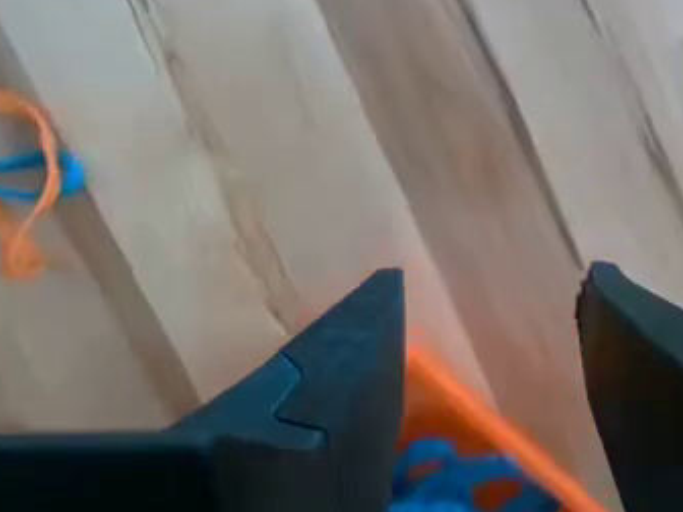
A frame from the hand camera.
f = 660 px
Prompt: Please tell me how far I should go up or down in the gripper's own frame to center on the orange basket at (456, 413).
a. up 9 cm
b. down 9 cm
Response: b.

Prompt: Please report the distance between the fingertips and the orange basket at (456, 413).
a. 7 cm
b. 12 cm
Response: b.

